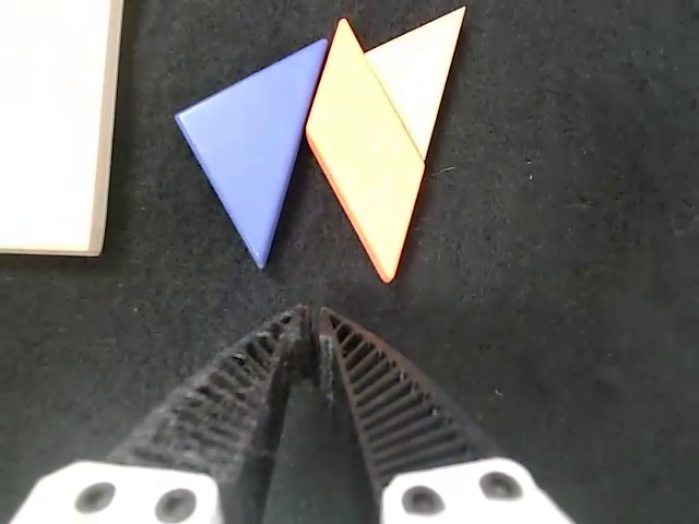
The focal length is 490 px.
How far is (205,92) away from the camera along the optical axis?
144mm

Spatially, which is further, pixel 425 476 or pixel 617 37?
pixel 617 37

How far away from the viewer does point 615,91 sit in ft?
0.508

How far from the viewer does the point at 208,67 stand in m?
0.145

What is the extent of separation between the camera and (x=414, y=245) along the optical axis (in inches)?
5.68

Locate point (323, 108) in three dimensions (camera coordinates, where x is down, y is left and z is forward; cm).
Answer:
(-4.1, 0.5, 13.8)

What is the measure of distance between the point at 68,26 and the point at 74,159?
0.132ft

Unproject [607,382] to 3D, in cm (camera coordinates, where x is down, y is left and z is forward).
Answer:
(3.7, -7.7, 14.4)

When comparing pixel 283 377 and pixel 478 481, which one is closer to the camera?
pixel 478 481

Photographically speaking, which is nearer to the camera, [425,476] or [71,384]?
[425,476]

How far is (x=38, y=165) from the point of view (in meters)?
0.137

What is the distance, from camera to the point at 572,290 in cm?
14.7

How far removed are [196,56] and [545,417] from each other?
0.145 m

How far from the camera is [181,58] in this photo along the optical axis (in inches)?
5.70

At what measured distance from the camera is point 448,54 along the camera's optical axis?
143 millimetres

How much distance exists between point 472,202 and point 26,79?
132mm

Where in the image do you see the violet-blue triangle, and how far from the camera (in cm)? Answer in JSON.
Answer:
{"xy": [255, 152], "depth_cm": 13.5}
